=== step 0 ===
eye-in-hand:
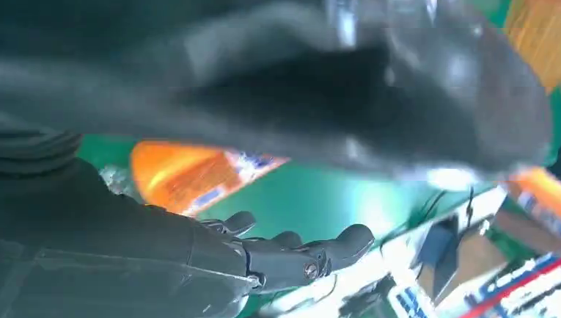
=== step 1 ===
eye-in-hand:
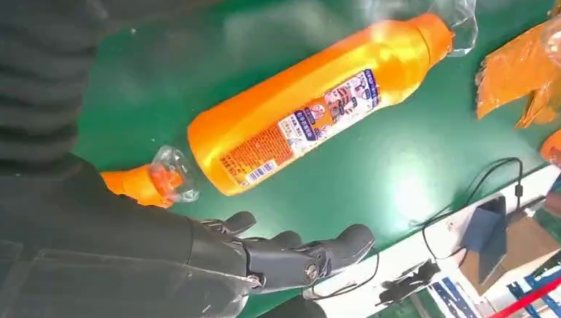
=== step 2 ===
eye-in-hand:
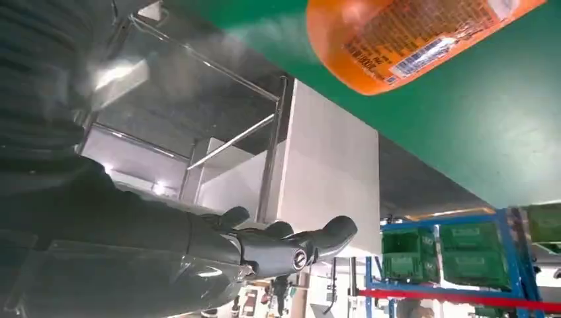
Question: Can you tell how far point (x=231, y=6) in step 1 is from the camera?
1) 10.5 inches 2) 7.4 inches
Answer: 1

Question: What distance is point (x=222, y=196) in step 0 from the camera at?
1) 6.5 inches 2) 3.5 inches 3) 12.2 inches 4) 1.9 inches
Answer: 3

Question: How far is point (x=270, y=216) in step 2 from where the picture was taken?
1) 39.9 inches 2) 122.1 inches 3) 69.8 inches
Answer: 1

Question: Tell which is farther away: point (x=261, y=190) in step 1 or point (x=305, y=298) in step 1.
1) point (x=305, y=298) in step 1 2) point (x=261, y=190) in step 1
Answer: 1

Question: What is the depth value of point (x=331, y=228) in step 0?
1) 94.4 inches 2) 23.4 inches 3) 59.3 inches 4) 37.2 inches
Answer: 2

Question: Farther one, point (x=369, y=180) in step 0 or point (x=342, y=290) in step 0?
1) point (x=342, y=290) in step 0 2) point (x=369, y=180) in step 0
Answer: 1

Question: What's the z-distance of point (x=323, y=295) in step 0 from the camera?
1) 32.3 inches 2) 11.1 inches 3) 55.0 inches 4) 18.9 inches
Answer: 1

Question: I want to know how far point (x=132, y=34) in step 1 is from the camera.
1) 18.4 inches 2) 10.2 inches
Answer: 2

